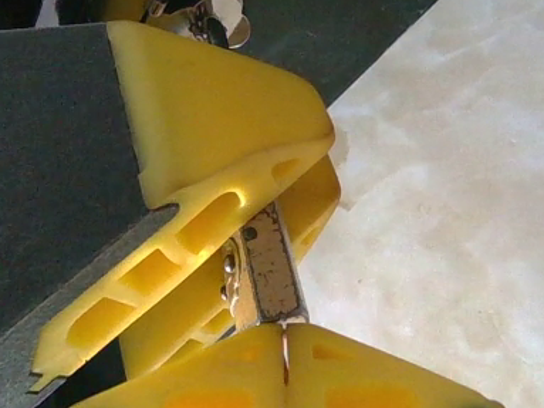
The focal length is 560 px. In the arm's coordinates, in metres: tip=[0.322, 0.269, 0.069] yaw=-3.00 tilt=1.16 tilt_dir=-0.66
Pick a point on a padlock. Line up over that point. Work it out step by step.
Padlock: at (276, 277)
Where the gripper would land: (286, 346)
Offset right in the image: about 0.005 m
Offset up in the image: about 0.010 m
Image right, in the arm's axes = (cos(yaw), sin(yaw)) = (cos(-3.00), sin(-3.00)) = (-0.990, -0.141)
Image up, in the arm's axes = (-sin(yaw), cos(yaw)) = (0.141, -0.990)
Move = offset right * image right + offset up * image up = 0.005 * (-0.990, -0.141) + 0.010 * (0.141, -0.990) = (-0.004, -0.011) m
New position = tip + move = (0.322, 0.269) + (-0.004, -0.011) = (0.318, 0.258) m
Length of the move = sqrt((-0.004)^2 + (-0.011)^2) = 0.012 m
Lined up to begin with (within 0.02 m)? 0.012 < 0.02, so yes
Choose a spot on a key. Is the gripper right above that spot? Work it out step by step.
Key: at (286, 358)
Where the gripper would land: (286, 346)
Offset right in the image: about 0.015 m
Offset up in the image: about 0.000 m
Image right, in the arm's axes = (cos(yaw), sin(yaw)) = (cos(-3.00), sin(-3.00)) = (-0.990, -0.141)
Image up, in the arm's axes = (-sin(yaw), cos(yaw)) = (0.141, -0.990)
Move = offset right * image right + offset up * image up = 0.015 * (-0.990, -0.141) + 0.000 * (0.141, -0.990) = (-0.015, -0.002) m
New position = tip + move = (0.322, 0.269) + (-0.015, -0.002) = (0.307, 0.267) m
Length of the move = sqrt((-0.015)^2 + (-0.002)^2) = 0.015 m
Lined up (within 0.02 m)? 0.015 < 0.02, so yes
